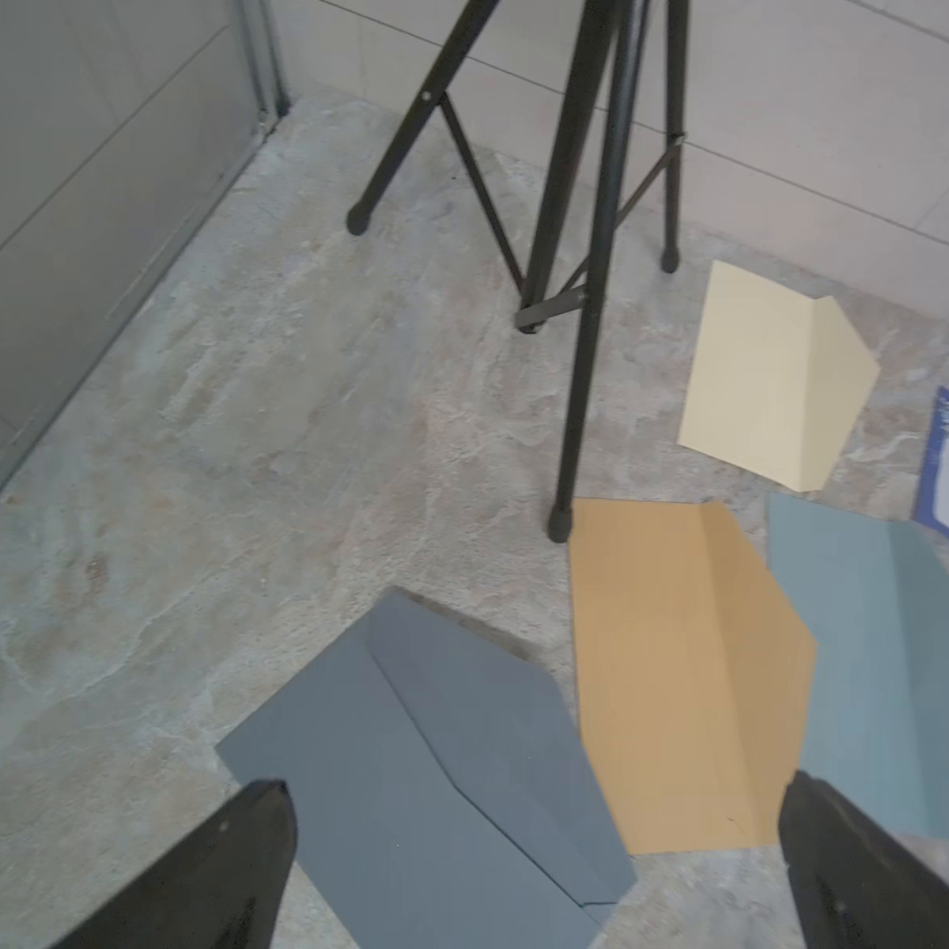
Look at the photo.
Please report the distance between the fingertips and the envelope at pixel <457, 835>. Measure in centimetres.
24.2
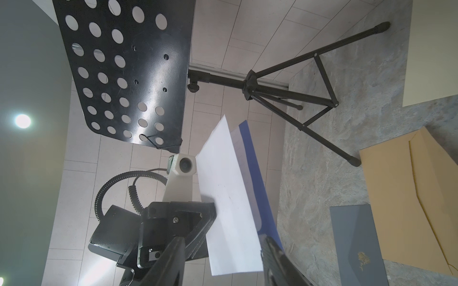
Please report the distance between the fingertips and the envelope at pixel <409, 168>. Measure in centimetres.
41.2
